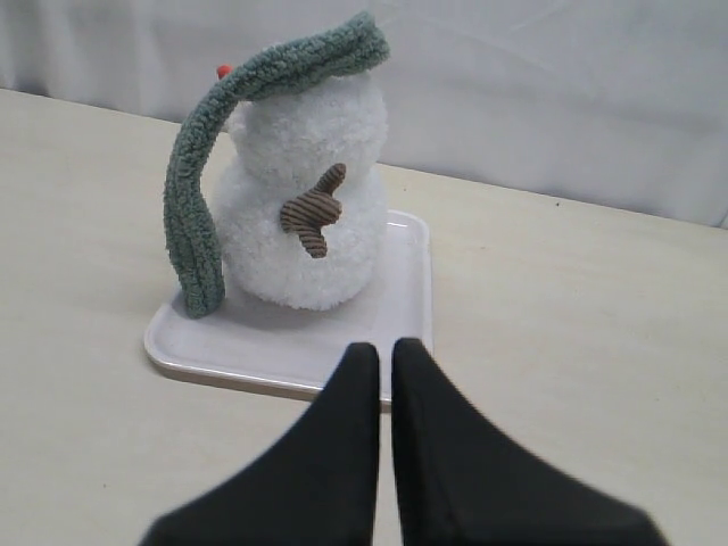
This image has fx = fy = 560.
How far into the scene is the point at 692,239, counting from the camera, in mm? 650 millimetres.
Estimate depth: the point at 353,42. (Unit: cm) 31.3 centimetres.
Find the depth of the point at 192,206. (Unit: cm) 35.9 centimetres.
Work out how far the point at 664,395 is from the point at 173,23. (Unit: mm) 633 millimetres.
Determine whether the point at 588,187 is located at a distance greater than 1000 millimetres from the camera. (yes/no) No.
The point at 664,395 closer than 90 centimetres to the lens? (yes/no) Yes.
